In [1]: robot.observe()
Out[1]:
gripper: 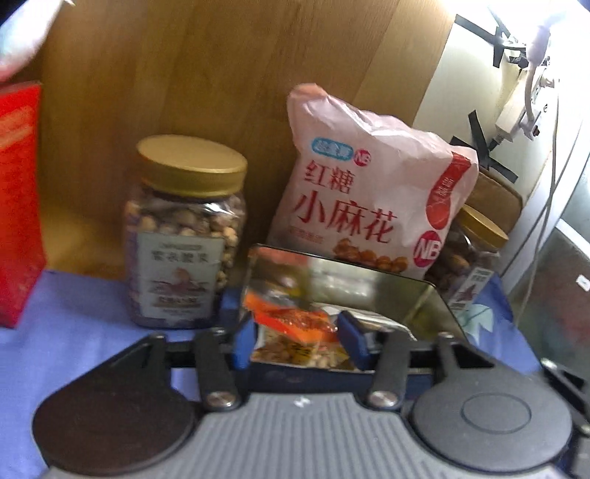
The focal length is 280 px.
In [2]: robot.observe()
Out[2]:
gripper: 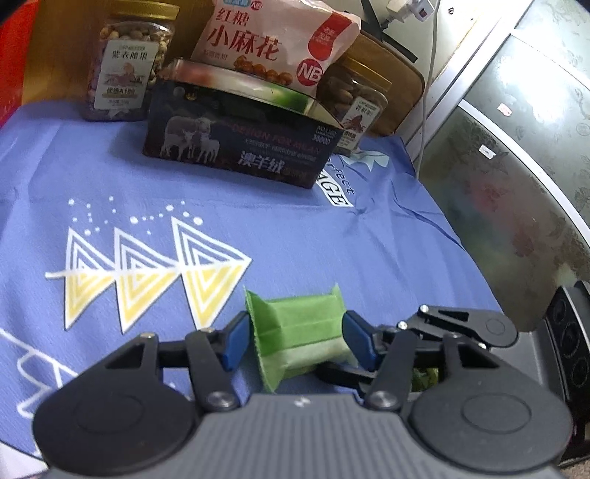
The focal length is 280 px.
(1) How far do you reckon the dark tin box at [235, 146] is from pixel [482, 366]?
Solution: 265 millimeters
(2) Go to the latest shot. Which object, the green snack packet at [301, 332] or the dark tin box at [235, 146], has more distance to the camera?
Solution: the dark tin box
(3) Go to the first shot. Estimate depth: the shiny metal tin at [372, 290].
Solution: 281 millimeters
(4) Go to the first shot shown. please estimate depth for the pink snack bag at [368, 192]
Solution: 234 millimeters
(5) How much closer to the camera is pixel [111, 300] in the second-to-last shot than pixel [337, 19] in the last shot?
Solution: 78 millimeters
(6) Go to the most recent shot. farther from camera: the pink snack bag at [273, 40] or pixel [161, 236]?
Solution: the pink snack bag at [273, 40]
